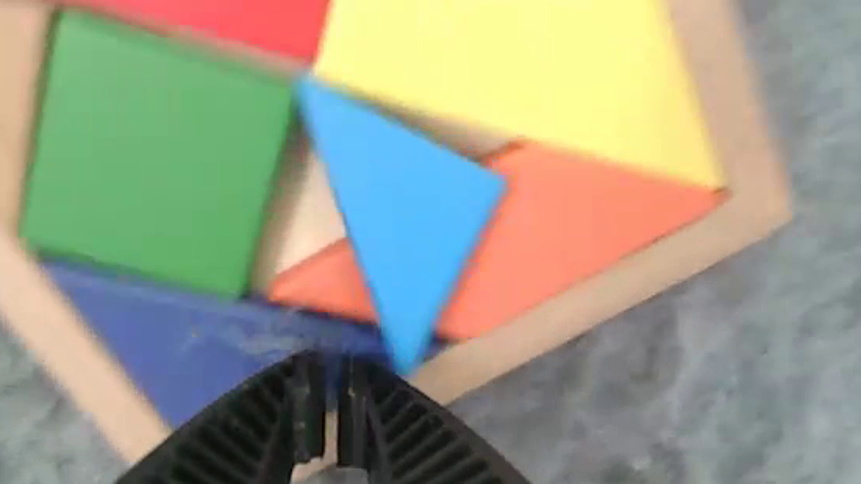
<question>How broad is the green square located at (150, 153) in mm?</question>
<answer>35 mm.</answer>
<question>how far is it the light blue triangle located at (399, 208) to the green square located at (150, 153)
Report lengths in mm.</question>
<answer>38 mm.</answer>
<question>what is distance of the light blue triangle located at (399, 208) to the camera
Report lengths in mm.</question>
<answer>108 mm.</answer>
